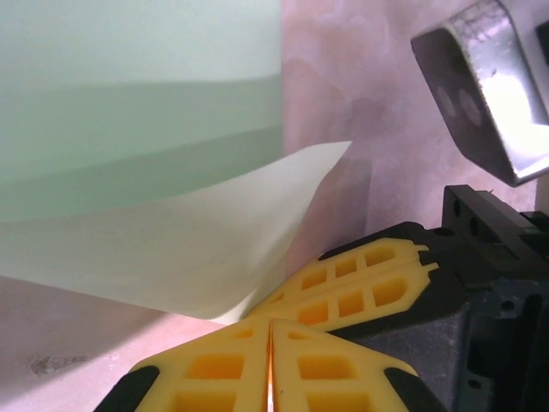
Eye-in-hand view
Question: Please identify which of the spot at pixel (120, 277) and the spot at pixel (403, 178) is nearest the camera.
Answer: the spot at pixel (120, 277)

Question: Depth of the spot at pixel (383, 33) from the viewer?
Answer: around 4.6 inches

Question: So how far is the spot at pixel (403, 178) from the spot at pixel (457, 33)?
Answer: around 3.4 inches

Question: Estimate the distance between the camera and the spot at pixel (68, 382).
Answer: around 3.4 inches

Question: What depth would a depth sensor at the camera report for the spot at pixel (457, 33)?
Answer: around 2.7 inches

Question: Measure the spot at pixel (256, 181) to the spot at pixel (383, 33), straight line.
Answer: around 2.7 inches

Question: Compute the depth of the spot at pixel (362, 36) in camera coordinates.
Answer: around 4.3 inches

